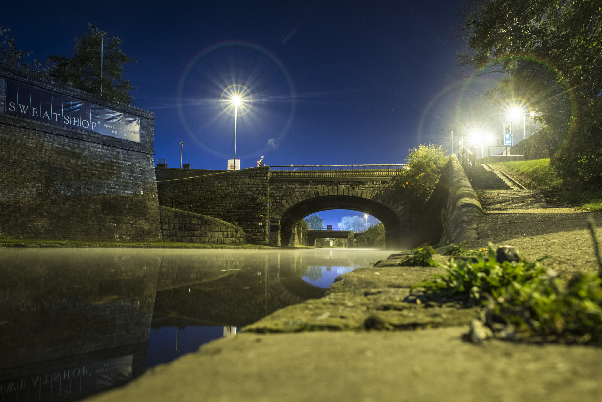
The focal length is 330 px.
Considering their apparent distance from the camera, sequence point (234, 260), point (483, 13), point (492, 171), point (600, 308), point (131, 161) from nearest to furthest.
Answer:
point (600, 308)
point (234, 260)
point (483, 13)
point (492, 171)
point (131, 161)

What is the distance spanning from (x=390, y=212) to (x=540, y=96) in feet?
58.4

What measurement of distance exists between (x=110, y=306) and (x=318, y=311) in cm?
227

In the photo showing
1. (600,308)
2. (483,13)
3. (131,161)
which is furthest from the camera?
(131,161)

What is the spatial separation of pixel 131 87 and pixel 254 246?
2368cm

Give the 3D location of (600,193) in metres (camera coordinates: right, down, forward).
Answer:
(10.13, -0.27, 11.05)

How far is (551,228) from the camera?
7.29 m

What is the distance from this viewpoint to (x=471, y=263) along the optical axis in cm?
306

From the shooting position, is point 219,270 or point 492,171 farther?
point 492,171

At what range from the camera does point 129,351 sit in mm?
2293

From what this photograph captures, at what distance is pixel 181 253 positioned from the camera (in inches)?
499

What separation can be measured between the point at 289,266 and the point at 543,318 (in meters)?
6.73

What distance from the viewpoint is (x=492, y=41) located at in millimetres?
12477

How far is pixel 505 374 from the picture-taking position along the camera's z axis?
1.23m

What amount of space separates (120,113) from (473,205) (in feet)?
76.5

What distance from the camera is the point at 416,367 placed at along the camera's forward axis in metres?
1.34

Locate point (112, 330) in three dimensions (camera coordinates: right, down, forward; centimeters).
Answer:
(-152, 105, 264)

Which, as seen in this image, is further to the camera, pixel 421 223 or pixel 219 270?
pixel 421 223

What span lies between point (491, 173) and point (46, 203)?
2430 cm

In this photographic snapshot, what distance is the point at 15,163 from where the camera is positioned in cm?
1759

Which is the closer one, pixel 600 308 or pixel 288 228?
pixel 600 308

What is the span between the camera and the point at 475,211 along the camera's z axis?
32.1ft

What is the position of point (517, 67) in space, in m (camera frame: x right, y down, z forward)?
(8.61, -5.30, 12.98)
